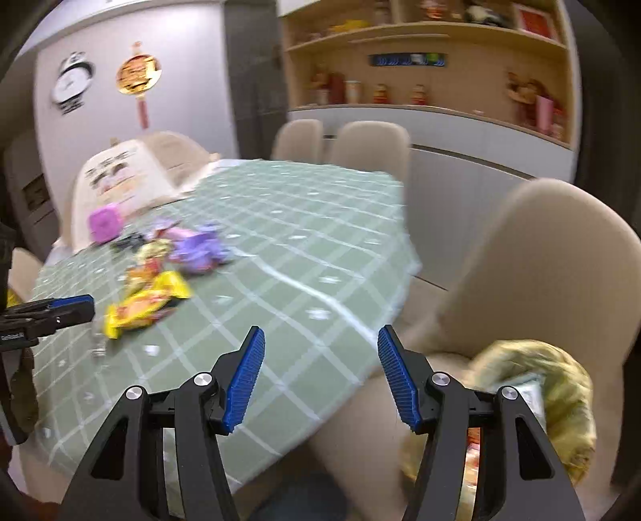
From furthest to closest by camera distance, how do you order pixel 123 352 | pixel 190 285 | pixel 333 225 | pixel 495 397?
pixel 333 225
pixel 190 285
pixel 123 352
pixel 495 397

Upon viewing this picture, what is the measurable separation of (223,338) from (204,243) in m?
0.131

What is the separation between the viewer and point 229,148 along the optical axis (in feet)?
6.862

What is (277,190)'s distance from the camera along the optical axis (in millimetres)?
531

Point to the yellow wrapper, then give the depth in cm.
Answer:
[148, 301], 23.6 cm

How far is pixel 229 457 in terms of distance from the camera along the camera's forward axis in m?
0.154

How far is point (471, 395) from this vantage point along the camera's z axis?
0.223 ft

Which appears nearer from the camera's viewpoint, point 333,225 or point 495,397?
point 495,397

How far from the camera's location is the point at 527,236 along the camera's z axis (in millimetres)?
331

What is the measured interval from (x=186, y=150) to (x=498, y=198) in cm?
130.5

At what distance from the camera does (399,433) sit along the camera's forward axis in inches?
15.22

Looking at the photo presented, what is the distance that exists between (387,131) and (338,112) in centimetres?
54.2

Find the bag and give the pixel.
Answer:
(537, 373)

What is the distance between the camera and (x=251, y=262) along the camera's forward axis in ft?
1.016

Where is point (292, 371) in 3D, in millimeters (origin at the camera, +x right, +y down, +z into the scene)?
(-24, 85, 195)

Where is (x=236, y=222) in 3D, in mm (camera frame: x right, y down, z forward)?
(-150, -84, 415)

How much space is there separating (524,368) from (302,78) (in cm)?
189.6

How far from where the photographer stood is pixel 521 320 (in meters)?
0.355

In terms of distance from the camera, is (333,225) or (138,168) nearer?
(333,225)
